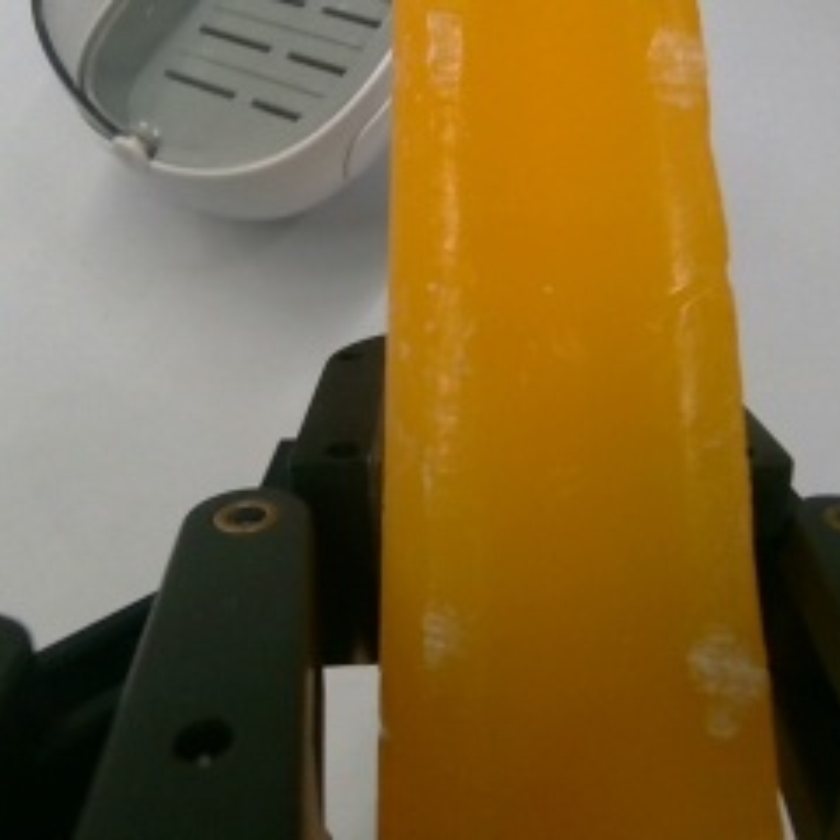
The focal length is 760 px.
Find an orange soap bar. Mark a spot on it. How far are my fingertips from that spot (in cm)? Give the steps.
Where the fingertips would meet: pixel (526, 434), depth ~ 11.2 cm
Orange soap bar: pixel (579, 708), depth ~ 6.7 cm
Forward = object depth - fingertip depth = 6.7 - 11.2 = -4.5 cm
Right of the fingertips ~ 0.1 cm
Down from the fingertips ~ 2.4 cm
Distance = sqrt(forward**2 + right**2 + down**2) = sqrt((-4.5)**2 + 0.1**2 + 2.4**2) = 5.1 cm
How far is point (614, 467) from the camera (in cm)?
7.2
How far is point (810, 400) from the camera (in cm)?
21.6
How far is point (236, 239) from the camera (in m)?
0.222
